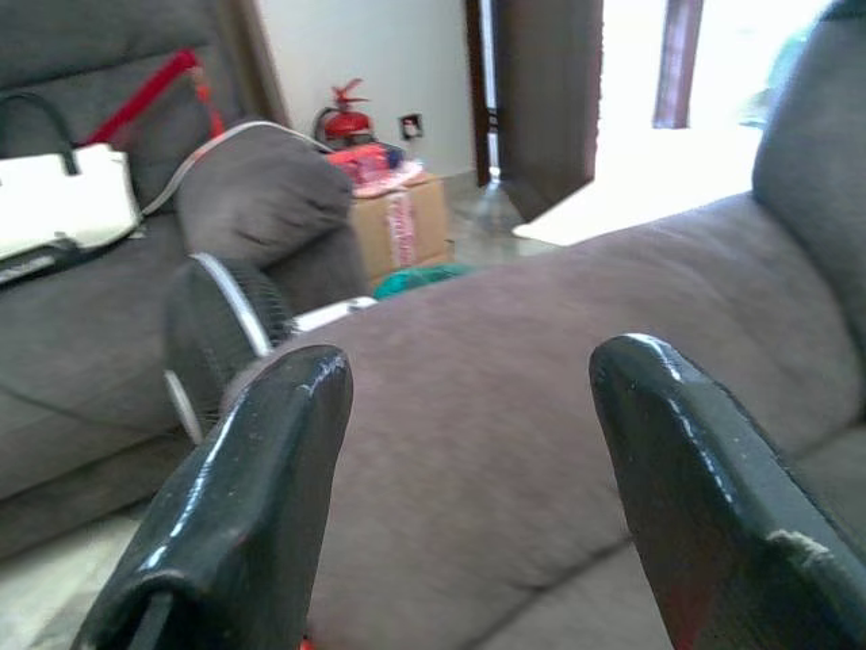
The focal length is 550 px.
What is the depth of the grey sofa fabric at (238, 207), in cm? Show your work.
Actual span ≈ 25.5 cm
Opposite edges: (186, 235), (326, 161)
Span in the image = sqrt((326 - 186)^2 + (235 - 161)^2) = 158 px
Depth = focal length * actual span / span in the image = 550 * 25.5 / 158 = 88.8 cm
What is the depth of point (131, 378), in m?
0.83
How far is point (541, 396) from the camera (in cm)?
40.7
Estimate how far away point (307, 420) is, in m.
0.07
